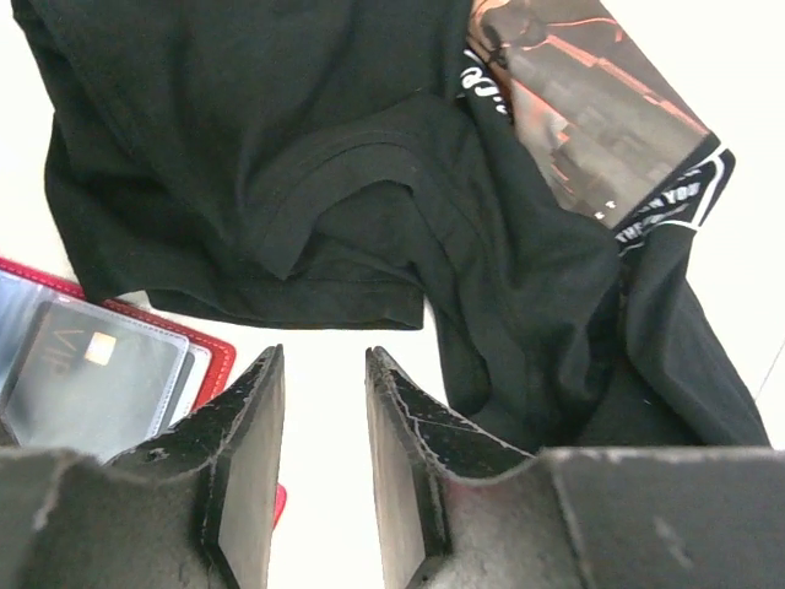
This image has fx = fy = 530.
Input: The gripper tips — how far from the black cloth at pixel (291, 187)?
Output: 8.0 centimeters
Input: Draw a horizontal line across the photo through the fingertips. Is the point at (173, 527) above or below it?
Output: below
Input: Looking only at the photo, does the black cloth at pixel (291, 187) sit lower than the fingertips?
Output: no
